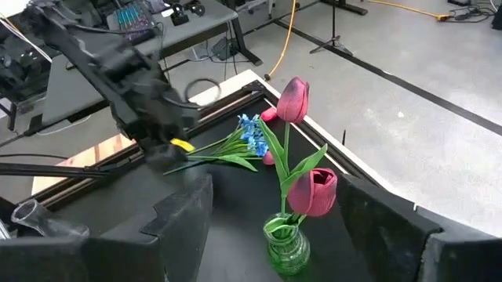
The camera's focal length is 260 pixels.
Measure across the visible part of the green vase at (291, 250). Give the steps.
Physical size ~ 6.8 cm
Opposite edges: (267, 255), (309, 247)
Size in the image = sqrt((309 - 267)**2 + (255 - 247)**2) = 43 px
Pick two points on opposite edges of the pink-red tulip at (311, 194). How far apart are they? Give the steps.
Physical size ~ 3.5 cm
Opposite edges: (309, 215), (314, 169)
Size in the image = sqrt((314 - 309)**2 + (215 - 169)**2) = 46 px
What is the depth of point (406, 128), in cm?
168.6
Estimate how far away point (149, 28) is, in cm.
93.1
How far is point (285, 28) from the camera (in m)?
3.035
